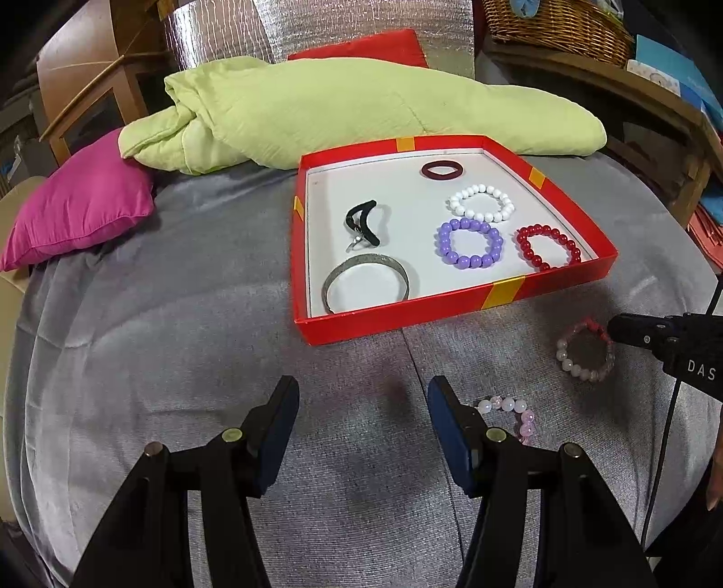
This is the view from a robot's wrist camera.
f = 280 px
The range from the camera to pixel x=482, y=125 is 31.2 centimetres.
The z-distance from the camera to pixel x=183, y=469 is 6.2 centimetres.
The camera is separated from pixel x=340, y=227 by 25.1 centimetres.
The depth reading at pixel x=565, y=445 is 6.3 centimetres.
